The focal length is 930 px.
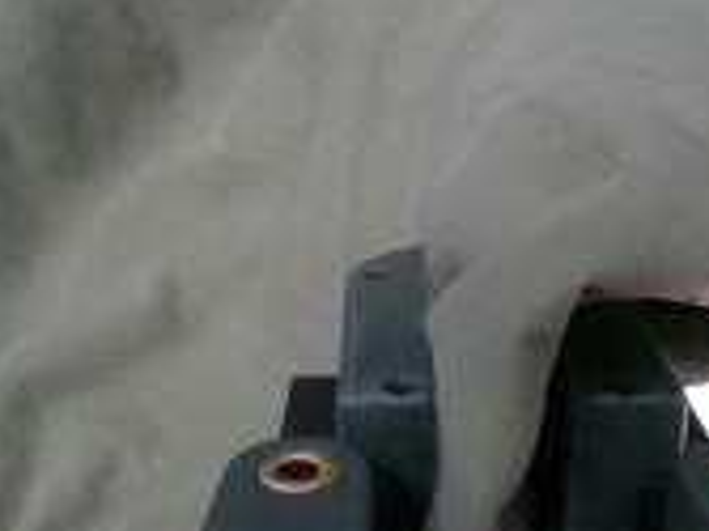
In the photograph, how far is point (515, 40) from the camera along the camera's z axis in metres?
0.106

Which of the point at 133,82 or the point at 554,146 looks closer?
the point at 554,146

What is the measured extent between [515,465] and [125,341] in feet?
0.317

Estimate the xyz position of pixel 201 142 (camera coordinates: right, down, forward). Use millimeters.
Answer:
(-27, -22, 168)

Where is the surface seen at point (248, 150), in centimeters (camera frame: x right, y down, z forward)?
(-1.8, -2.0, 16.2)

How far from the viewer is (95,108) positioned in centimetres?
17.2

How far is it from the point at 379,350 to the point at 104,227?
0.100 m

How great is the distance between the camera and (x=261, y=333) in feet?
0.478

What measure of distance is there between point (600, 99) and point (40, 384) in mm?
105

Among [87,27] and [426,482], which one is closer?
[426,482]

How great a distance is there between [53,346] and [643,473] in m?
0.111

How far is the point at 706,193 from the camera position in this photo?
3.22 inches

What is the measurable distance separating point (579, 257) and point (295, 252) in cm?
7.6

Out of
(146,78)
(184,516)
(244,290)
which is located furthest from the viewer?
(146,78)

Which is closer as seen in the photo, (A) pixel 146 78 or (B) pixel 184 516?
(B) pixel 184 516

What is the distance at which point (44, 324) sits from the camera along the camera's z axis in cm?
16.3

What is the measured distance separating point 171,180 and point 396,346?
9.4cm

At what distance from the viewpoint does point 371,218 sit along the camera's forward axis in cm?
13.7

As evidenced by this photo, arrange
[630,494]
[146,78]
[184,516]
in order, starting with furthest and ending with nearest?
[146,78] → [184,516] → [630,494]

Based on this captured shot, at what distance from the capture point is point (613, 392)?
0.074 meters

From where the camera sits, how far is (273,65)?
0.526 ft

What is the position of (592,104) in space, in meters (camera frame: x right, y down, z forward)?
(0.023, -0.016, 0.089)

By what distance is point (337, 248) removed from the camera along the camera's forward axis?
0.142m
